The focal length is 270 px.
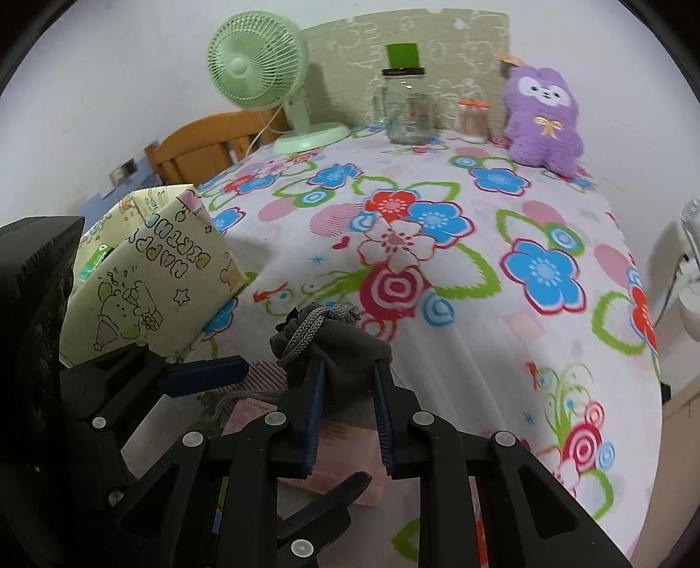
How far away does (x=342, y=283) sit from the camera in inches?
7.97

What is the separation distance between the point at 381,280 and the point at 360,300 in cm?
2.3

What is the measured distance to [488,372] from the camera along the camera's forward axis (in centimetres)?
13.5

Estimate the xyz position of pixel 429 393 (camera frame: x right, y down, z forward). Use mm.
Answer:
(44, 51, 135)

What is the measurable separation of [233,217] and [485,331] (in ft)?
1.042

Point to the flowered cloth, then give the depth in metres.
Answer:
[481,271], 0.185 metres

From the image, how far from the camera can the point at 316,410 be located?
0.086m

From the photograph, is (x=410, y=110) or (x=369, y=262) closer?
(x=369, y=262)

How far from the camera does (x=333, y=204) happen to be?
0.286 metres

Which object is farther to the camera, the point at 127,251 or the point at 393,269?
the point at 393,269

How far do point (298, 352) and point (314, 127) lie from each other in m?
0.570

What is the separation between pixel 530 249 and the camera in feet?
0.631

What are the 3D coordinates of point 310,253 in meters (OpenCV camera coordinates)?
(-0.032, -0.040, 0.233)

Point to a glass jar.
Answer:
(409, 114)

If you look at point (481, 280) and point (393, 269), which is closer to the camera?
point (481, 280)

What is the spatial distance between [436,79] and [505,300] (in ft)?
1.624

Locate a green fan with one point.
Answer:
[263, 66]

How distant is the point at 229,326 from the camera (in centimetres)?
19.4

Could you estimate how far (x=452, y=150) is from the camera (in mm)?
361

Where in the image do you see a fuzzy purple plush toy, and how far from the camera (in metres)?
(543, 118), 0.250 metres

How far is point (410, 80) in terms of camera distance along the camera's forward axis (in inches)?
12.32

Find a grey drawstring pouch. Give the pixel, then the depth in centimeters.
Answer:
[337,345], 12.3 centimeters
